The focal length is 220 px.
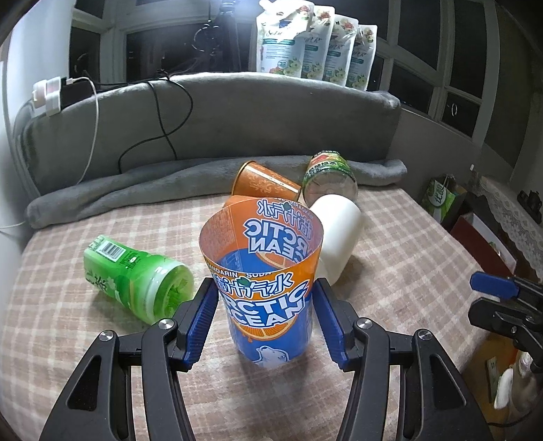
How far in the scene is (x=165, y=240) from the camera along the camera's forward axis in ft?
0.85

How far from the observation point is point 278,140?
1.225 ft

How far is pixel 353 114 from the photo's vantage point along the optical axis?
378 millimetres

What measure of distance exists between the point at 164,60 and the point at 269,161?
0.93 metres

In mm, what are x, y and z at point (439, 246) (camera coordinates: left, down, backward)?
(-300, 43, -295)

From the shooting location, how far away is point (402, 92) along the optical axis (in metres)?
1.15

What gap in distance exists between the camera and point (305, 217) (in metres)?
0.12

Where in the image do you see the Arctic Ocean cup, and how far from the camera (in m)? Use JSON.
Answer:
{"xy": [265, 285], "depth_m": 0.086}

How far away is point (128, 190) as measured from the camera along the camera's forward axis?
293 mm

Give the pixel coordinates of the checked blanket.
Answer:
[61,309]

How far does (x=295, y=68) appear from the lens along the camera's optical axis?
0.39 meters

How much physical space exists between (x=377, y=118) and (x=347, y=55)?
18.4cm

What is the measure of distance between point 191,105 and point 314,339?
0.35 metres

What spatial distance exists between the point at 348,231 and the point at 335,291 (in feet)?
0.23

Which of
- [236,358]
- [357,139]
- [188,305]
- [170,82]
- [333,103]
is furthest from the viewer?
[357,139]

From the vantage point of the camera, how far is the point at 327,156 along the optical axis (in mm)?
328

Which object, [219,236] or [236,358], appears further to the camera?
[236,358]

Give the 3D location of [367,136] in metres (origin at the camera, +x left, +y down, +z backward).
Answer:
(-0.216, -0.189, -0.421)

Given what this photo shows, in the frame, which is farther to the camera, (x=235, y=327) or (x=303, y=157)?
(x=303, y=157)
